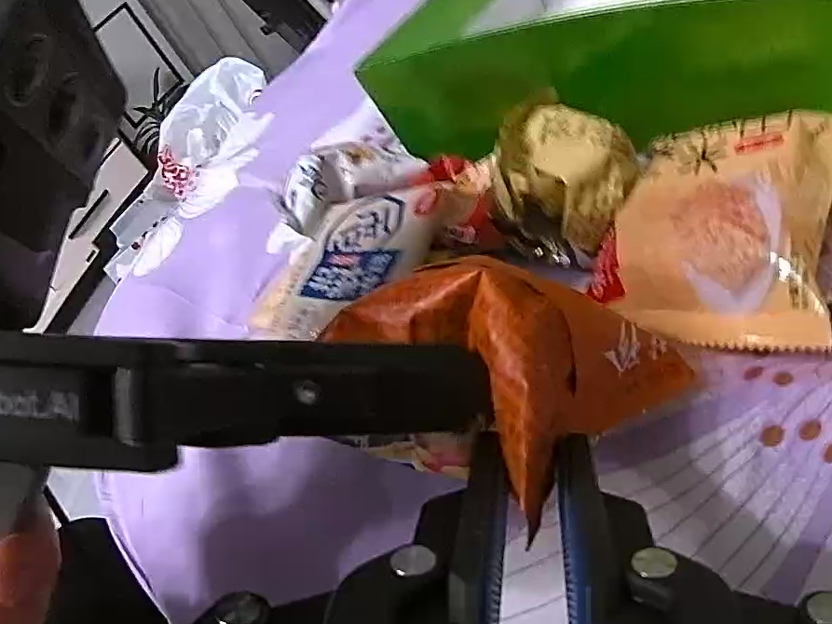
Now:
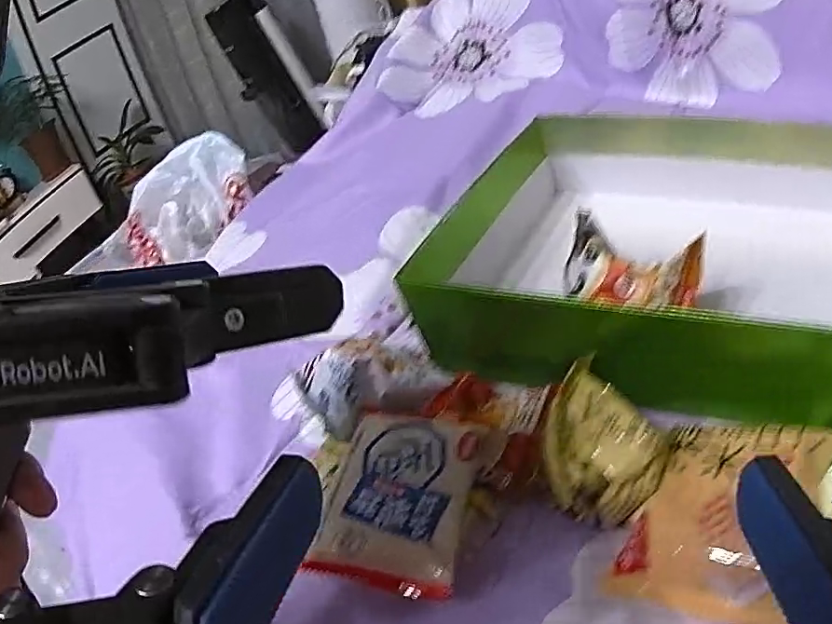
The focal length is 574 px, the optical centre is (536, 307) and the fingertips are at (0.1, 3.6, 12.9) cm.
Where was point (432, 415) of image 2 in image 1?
[399, 191]
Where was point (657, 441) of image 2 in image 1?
[614, 139]
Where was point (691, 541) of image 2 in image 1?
[667, 243]
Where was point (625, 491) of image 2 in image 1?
[586, 200]
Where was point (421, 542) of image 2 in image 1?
[367, 298]
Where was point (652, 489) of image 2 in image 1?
[620, 198]
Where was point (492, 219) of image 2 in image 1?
[467, 19]
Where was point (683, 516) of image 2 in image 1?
[655, 218]
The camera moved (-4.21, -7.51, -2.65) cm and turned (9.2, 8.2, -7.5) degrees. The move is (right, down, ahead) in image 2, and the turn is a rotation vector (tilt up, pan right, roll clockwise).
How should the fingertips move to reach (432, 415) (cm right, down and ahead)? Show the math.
In image 1: (399, 191)
Lens distortion: small
Corrected for the turn = (399, 191) rotated by (-9.2, -8.2, 7.5) degrees = (324, 259)
Disparity in y = 259 - 415 = -156 px
Pixels from centre = 259 - 307 = -48 px
Depth = (focal length · move down - pixels from centre · move ahead) / disparity = (574 · (-7.51) - (-48) · (-2.65)) / (-156) = (-4310.74 - 127.2) / (-156) = -4437.94 / (-156) = 28.4 cm
Right of the camera ≈ -5.3 cm
Down from the camera ≈ 5.5 cm
Offset = (right, down, depth) - fingertips = (-5.3, 5.5, 28.4) - (0.1, 3.6, 12.9) = (-5.4, 1.9, 15.5) cm
Between the fingers? no
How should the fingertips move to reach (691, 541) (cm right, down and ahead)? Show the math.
In image 1: (667, 243)
Lens distortion: too large to triangulate
Depth by eye ≈ 19.2 cm
Right of the camera ≈ 5.7 cm
Down from the camera ≈ 8.6 cm
Offset = (right, down, depth) - fingertips = (5.7, 8.6, 19.2) - (0.1, 3.6, 12.9) = (5.6, 5.0, 6.3) cm
Between the fingers? no
